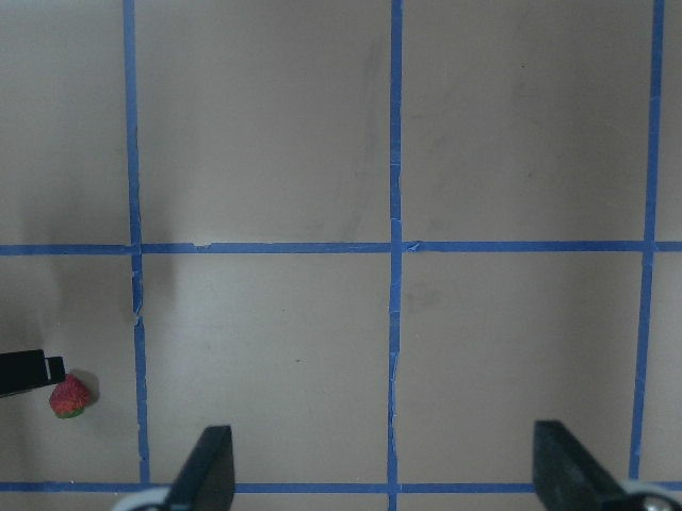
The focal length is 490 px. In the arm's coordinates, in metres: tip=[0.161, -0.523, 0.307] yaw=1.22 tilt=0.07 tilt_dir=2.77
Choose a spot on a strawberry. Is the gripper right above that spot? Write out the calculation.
Strawberry: pixel (69, 398)
Spot straight below the gripper: (358, 308)
Gap right in the picture ≈ -0.266 m
Gap up in the picture ≈ -0.075 m
Picture right, in the arm's axes = (cos(yaw), sin(yaw)) = (cos(1.22), sin(1.22)) = (0.344, 0.939)
Picture up, in the arm's axes = (-sin(yaw), cos(yaw)) = (-0.939, 0.344)
Move = gap right * picture right + gap up * picture up = -0.266 * (0.344, 0.939) + (-0.075) * (-0.939, 0.344) = (-0.021, -0.276) m
Target = tip + move = (0.161, -0.523) + (-0.021, -0.276) = (0.140, -0.799) m
Distance to move = sqrt((-0.021)^2 + (-0.276)^2) = 0.277 m
Lined up (within 0.02 m)? 0.277 >= 0.02, so no
